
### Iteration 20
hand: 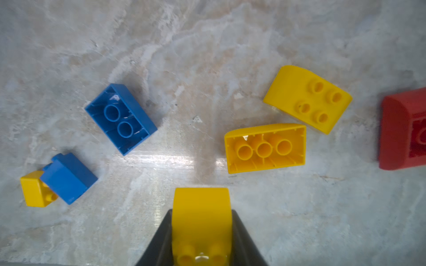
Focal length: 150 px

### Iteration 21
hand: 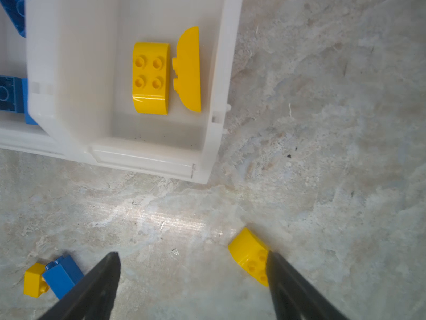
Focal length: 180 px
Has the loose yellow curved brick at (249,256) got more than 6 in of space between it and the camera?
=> Yes.
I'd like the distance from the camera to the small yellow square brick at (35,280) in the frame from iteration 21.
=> Around 7.8 in.
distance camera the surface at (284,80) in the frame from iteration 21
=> Around 7.4 in.
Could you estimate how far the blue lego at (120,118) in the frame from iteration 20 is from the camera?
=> Around 5.0 in.
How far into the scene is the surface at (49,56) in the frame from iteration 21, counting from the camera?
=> Around 4.0 in.
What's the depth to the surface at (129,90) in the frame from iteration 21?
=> Around 7.1 in.
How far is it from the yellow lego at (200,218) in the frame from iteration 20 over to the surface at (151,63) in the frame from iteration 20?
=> Around 4.8 in.
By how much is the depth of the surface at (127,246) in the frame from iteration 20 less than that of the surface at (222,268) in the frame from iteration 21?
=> 1.4 in.
